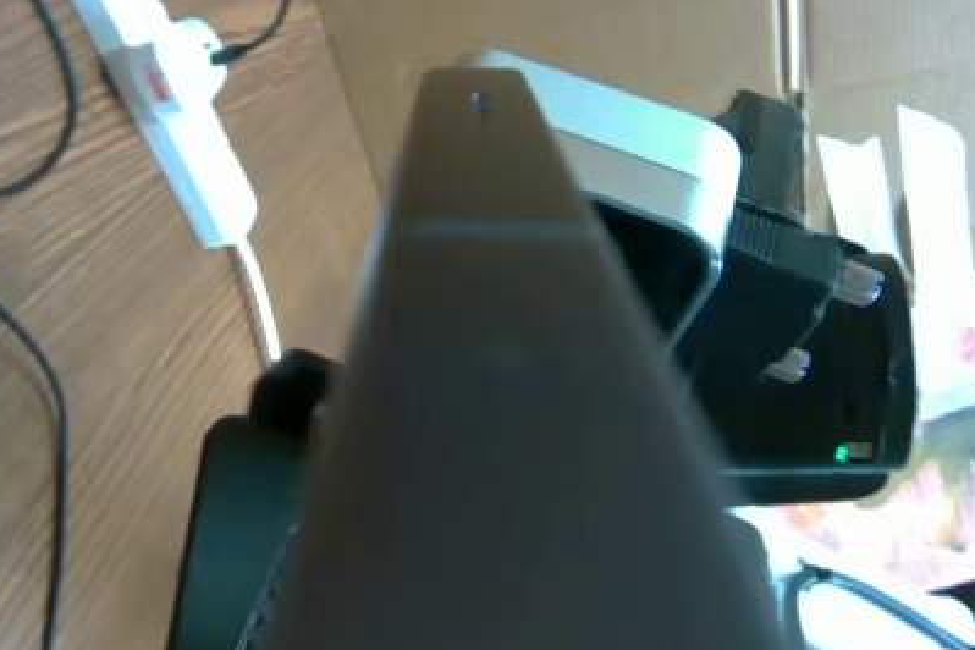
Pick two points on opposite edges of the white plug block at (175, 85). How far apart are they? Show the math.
Physical size ≈ 6.3 cm
Edges: (131, 110), (214, 64)
Size in pixels = √((214 − 131)² + (110 − 64)²) = 95 px
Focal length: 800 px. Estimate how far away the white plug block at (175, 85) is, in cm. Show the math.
Distance from the camera = focal length × physical size / size in pixels = 800 × 6.3 / 95 = 53.1 cm
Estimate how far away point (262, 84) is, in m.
0.692
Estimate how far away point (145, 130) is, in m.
0.535
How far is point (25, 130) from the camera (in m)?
0.443
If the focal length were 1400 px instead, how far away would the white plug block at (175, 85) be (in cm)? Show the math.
Distance from the camera = focal length × physical size / size in pixels = 1400 × 6.3 / 95 = 92.8 cm
